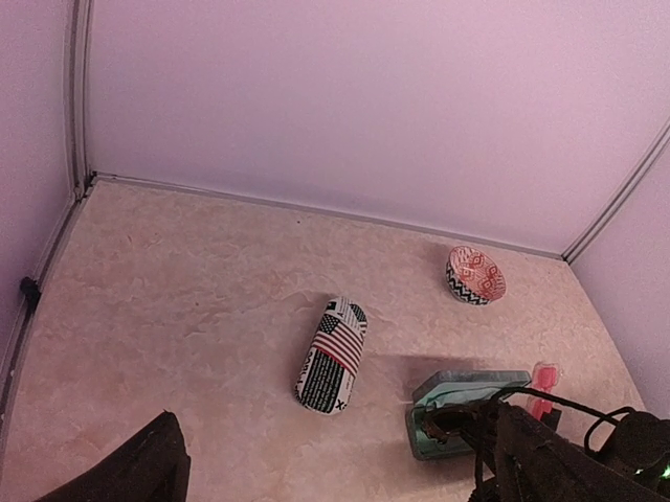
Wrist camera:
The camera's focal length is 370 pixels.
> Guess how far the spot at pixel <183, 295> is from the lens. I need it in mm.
433 mm
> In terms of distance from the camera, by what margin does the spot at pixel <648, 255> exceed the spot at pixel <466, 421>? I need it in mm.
320 mm
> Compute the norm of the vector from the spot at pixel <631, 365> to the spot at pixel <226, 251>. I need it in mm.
969 mm
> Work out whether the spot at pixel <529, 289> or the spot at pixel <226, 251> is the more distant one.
the spot at pixel <529, 289>
